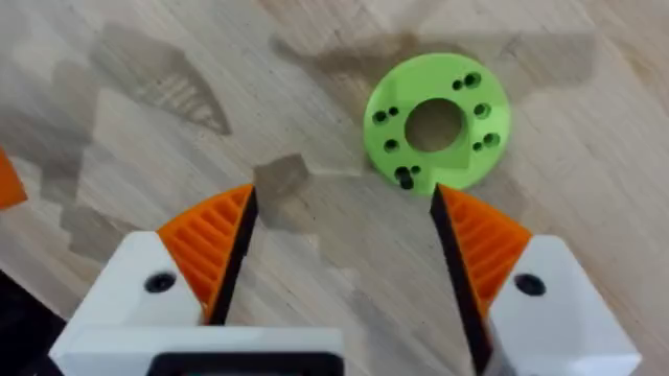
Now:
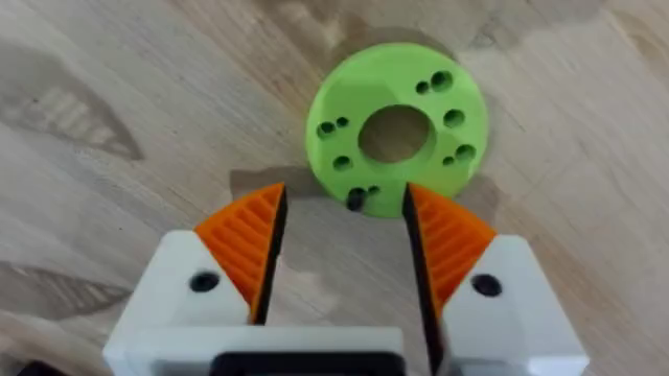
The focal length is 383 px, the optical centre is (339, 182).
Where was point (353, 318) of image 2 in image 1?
[384, 293]
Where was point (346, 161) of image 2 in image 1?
[394, 144]
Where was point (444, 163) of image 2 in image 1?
[474, 148]
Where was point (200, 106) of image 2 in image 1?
[281, 94]
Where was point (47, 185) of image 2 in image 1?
[152, 151]
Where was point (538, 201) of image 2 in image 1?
[552, 195]
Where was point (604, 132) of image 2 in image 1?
[607, 137]
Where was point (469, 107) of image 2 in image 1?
[494, 101]
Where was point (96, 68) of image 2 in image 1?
[209, 60]
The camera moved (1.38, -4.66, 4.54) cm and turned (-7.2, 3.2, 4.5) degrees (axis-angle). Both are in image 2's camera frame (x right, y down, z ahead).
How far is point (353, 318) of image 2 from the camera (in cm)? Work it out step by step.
Same point in image 1: (384, 293)
Lens distortion: small
Without the rotation = (384, 293) rotated by (7.2, -3.2, -4.5) degrees = (368, 239)
Disparity in y = 239 - 318 = -79 px
Pixels from centre = 239 - 182 = 57 px
Depth = (focal length * move down - pixels from centre * move ahead) / disparity = (383 * (-4.66) - 57 * 4.54) / (-79) = (-1784.78 - 258.78) / (-79) = -2043.56 / (-79) = 25.9 cm
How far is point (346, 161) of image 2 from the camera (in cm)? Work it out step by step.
Same point in image 1: (394, 144)
Lens distortion: small
Without the rotation = (394, 144) rotated by (7.2, -3.2, -4.5) degrees = (368, 91)
Disparity in y = 91 - 161 = -70 px
Pixels from centre = 91 - 182 = -91 px
Depth = (focal length * move down - pixels from centre * move ahead) / disparity = (383 * (-4.66) - (-91) * 4.54) / (-70) = (-1784.78 - (-413.14)) / (-70) = -1371.64 / (-70) = 19.6 cm
